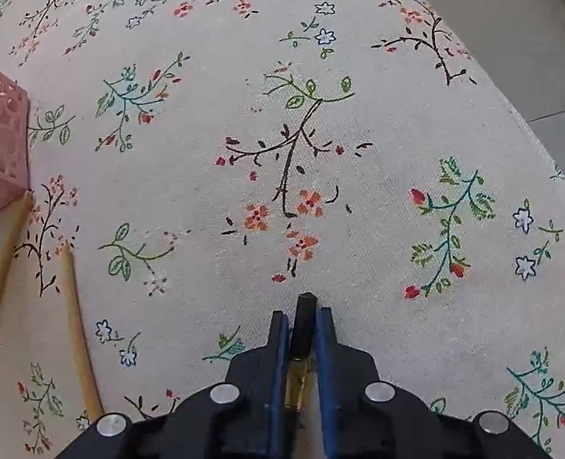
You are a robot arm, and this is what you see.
The range from the camera to point (x=160, y=197) is 5.5 inches.
From point (x=292, y=129) to the floral cloth at pixel (x=309, y=109) it is 0.4 inches.
The floral cloth at pixel (x=309, y=109) sits deeper in the scene than point (x=228, y=448), by 2.8 inches.
From point (x=228, y=448) to point (x=207, y=217) it is 3.5 inches.
The image puts point (x=207, y=217) at a depth of 5.4 inches.
Point (x=538, y=417) has a depth from the camera of 4.0 inches.
distance from point (x=160, y=197) to point (x=545, y=284) is roughly 6.1 inches
Along the camera's viewing axis, point (x=545, y=284) is 4.4 inches out.
